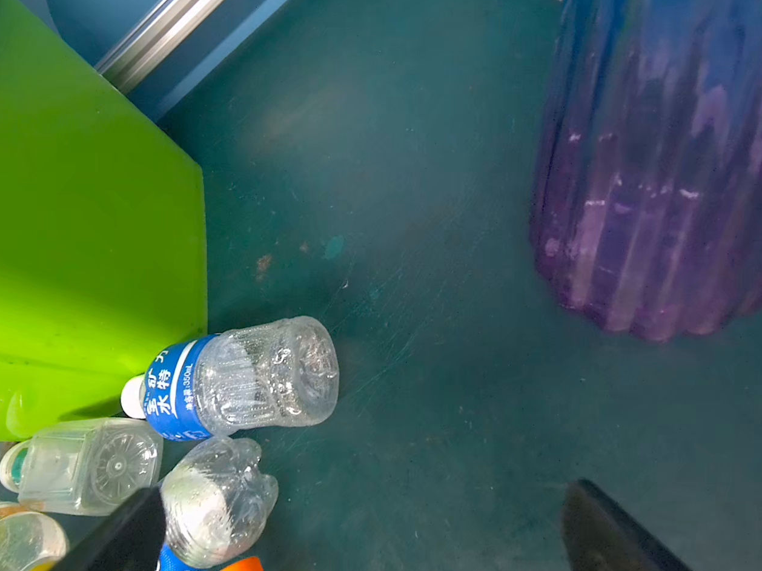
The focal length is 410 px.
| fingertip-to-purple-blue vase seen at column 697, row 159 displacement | 9.2 cm to the right, 6.4 cm up, 4.5 cm forward |
